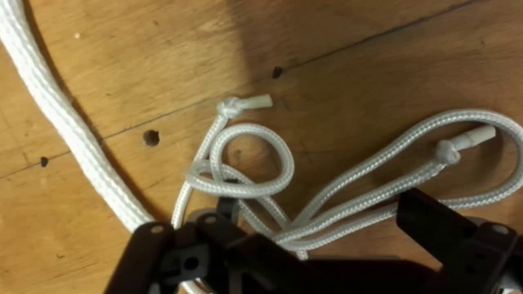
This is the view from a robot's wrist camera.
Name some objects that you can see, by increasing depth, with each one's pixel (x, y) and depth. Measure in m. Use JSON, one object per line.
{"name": "thick white braided rope", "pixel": [16, 35], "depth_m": 0.160}
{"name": "thin white cord", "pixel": [207, 173], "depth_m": 0.167}

